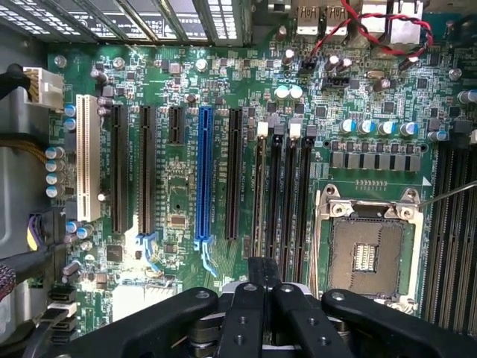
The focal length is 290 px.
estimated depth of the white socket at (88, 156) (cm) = 19.3
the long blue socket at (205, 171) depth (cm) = 19.9
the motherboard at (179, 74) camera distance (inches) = 7.8
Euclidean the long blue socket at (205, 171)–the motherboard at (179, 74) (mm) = 68
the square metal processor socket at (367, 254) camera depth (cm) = 20.5
